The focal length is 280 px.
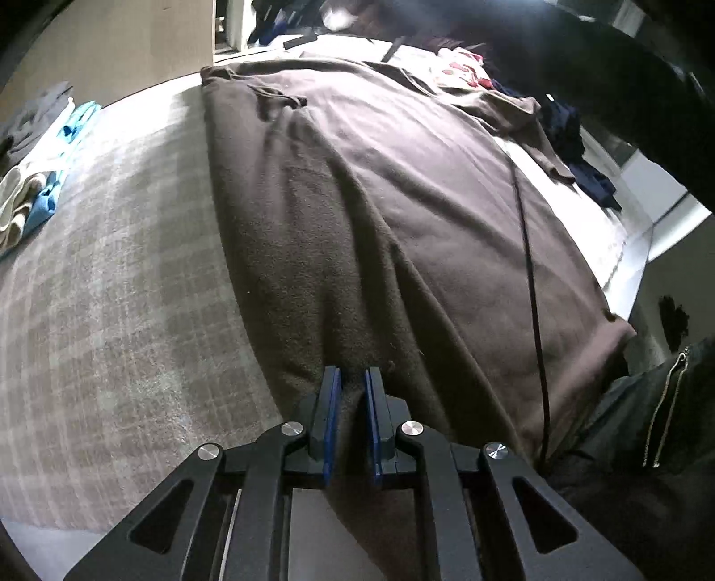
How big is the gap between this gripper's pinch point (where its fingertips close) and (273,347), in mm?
42

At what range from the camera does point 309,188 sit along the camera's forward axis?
0.576 ft

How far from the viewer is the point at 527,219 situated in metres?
0.237

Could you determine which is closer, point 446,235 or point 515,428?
point 515,428

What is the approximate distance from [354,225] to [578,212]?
0.407 meters

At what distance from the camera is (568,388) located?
0.158m

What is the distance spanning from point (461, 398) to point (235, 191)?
7.54 inches

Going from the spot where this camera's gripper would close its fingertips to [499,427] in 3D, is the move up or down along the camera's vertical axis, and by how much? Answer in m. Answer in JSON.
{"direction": "down", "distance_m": 0.037}

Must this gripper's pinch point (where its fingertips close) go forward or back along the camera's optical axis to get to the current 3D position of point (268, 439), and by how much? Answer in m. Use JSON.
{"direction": "back", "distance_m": 0.060}

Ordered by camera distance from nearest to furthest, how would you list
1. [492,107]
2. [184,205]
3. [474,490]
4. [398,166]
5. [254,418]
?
[474,490] < [254,418] < [184,205] < [398,166] < [492,107]

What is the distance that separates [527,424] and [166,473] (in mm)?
222

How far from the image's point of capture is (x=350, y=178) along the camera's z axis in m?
0.182

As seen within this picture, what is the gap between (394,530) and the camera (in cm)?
10.8

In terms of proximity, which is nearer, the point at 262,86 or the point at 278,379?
the point at 278,379

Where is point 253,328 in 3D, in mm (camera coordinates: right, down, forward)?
(-54, 14, 138)

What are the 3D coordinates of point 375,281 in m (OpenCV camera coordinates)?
(0.011, -0.011, 0.150)

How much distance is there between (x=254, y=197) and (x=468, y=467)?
184 millimetres

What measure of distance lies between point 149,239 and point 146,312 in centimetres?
5.7

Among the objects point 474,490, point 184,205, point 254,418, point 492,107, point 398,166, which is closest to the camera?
point 474,490

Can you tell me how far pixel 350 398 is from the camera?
12.1 centimetres

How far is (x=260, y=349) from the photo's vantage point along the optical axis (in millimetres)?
134

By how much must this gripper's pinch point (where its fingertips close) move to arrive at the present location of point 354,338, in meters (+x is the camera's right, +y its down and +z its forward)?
(0.000, -0.017, 0.004)

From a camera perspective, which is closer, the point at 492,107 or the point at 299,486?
the point at 299,486

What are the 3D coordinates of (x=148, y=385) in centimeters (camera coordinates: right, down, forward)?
(-11.7, 4.7, 11.8)

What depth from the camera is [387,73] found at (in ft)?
1.080

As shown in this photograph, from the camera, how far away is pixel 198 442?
113 mm

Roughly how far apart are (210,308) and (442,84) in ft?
1.645
